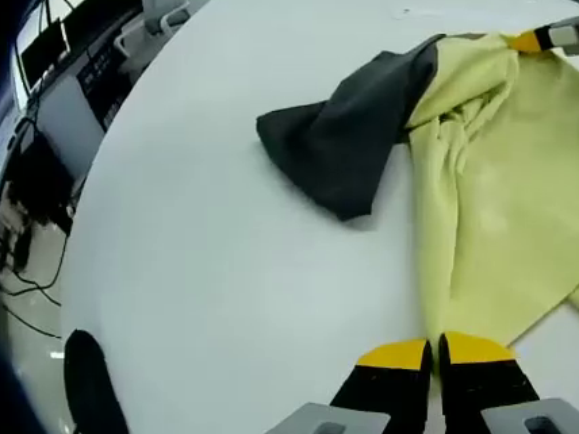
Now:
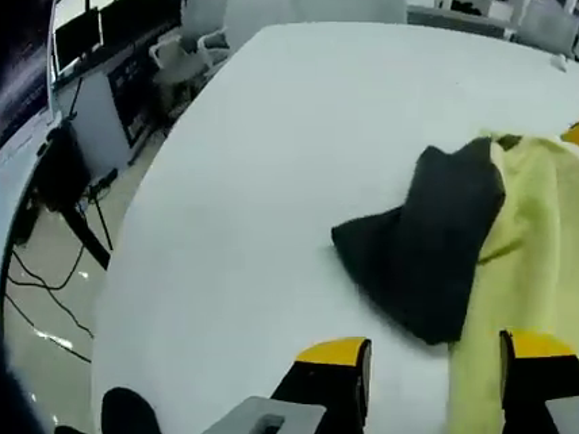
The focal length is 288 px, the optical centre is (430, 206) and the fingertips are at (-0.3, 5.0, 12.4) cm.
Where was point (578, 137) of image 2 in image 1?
[520, 44]
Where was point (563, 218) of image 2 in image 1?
[519, 111]
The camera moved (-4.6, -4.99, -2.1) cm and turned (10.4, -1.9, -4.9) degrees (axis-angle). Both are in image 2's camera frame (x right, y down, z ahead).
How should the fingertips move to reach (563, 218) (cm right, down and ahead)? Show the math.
Same point in image 1: (519, 111)
Lens distortion: too large to triangulate
Estimated depth ≈ 30.0 cm
Right of the camera ≈ 15.1 cm
Down from the camera ≈ 1.3 cm
Offset = (right, down, depth) - fingertips = (15.1, 1.3, 30.0) - (-0.3, 5.0, 12.4) = (15.4, -3.7, 17.6) cm
Between the fingers? no
